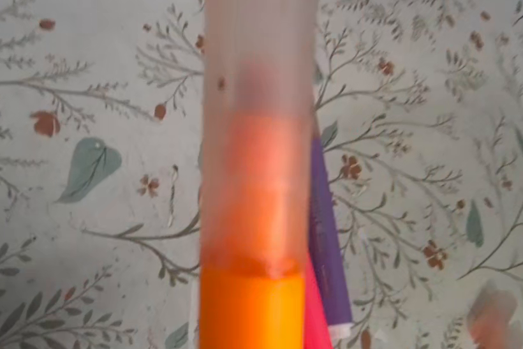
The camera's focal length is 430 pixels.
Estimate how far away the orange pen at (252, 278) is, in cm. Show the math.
True span ≈ 1.4 cm
Edges: (200, 277), (303, 279)
Span in the image = √((303 − 200)² + (279 − 277)²) = 103 px
Depth = focal length × true span / span in the image = 430 × 1.4 / 103 = 5.8 cm
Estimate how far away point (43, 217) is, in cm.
17.2
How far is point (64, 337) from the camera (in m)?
0.163
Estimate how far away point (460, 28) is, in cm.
36.3
